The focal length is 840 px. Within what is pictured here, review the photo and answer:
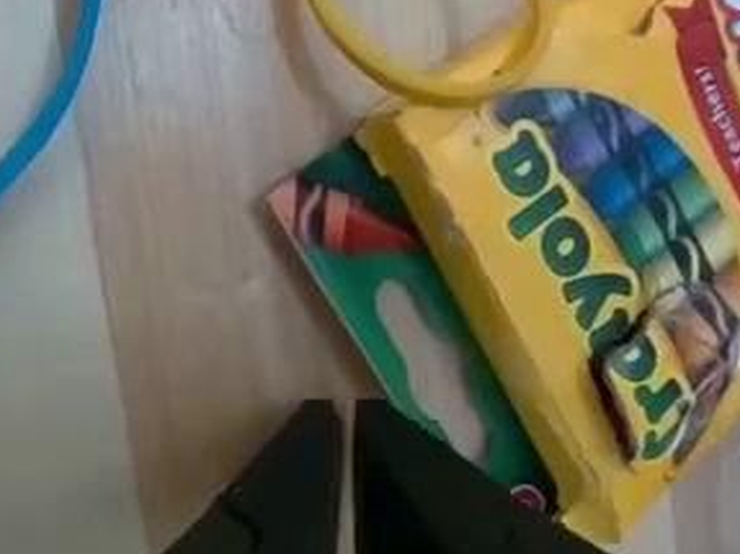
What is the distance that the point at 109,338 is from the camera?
0.303 feet

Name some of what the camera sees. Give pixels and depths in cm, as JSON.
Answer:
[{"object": "crayon packet", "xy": [671, 158], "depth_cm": 11.0}]

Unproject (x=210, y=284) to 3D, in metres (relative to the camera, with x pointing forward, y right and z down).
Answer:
(0.097, -0.019, 0.001)

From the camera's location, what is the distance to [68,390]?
0.091 meters

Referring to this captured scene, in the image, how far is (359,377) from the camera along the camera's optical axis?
0.108 metres

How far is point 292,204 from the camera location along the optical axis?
97 millimetres

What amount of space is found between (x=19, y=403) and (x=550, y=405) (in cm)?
6.2

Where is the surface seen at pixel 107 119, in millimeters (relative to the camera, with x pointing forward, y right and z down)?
(89, -29, -17)

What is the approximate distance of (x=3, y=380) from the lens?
8.7 centimetres

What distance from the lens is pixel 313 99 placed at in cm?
10.2

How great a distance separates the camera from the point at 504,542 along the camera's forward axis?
0.068 meters

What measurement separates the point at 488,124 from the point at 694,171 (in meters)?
0.030

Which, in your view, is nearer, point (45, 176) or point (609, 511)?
point (45, 176)

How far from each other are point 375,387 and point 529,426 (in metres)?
0.020

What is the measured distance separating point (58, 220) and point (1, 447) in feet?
0.084

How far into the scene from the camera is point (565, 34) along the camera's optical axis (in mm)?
105

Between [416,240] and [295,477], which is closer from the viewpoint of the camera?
[295,477]
